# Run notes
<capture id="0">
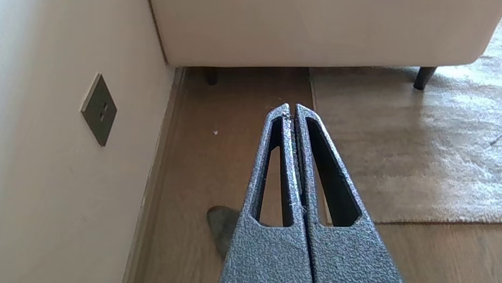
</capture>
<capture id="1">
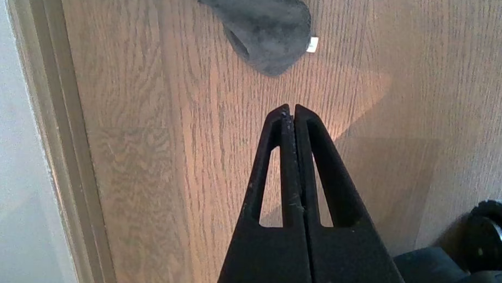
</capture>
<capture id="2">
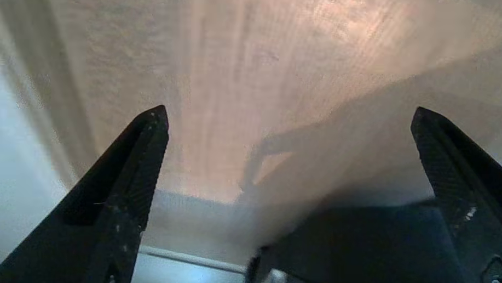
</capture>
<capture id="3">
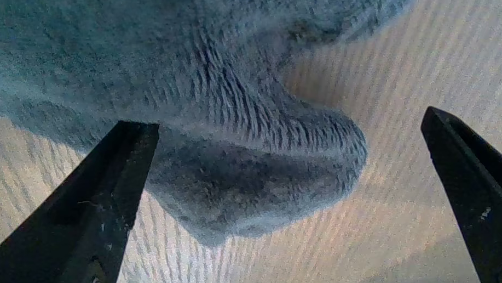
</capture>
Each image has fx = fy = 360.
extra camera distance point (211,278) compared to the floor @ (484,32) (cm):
9.9
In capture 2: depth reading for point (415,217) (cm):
46.1
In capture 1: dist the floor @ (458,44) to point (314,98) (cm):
18.9
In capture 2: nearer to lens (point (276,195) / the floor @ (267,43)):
floor @ (267,43)
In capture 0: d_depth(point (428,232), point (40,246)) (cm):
38.0
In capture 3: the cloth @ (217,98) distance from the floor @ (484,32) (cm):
11.3
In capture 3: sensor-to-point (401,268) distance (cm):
26.7
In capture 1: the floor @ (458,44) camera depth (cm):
43.2
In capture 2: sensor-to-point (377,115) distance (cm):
40.2
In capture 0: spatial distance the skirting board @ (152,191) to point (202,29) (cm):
40.2
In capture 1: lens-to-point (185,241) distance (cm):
57.5
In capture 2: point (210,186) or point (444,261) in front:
point (444,261)
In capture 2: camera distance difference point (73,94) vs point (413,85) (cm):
8.0
